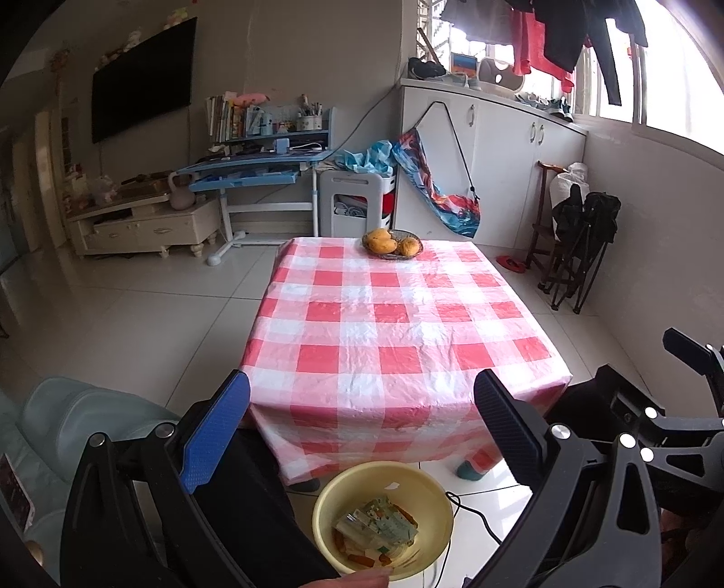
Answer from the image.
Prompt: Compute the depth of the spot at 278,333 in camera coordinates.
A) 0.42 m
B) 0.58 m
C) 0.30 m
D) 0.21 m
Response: A)

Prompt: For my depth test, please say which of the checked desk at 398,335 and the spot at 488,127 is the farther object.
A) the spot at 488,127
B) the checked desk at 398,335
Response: A)

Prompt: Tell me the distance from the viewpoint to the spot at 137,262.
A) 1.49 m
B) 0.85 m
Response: A)

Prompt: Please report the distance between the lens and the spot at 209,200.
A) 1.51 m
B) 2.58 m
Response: A)

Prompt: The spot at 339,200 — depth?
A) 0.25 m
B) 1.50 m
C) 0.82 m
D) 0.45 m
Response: B)

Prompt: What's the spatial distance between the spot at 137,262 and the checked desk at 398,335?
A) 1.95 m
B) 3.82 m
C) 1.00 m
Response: A)

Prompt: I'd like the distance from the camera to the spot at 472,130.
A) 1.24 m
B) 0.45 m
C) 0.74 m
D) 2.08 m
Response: A)

